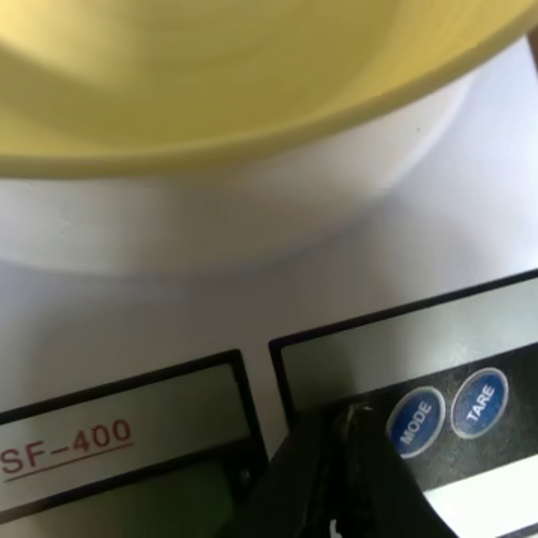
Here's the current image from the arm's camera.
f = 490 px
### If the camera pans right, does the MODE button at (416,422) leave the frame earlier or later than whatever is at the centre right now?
later

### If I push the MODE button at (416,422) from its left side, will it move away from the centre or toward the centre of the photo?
away from the centre

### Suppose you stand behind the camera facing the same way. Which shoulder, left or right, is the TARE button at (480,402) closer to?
right

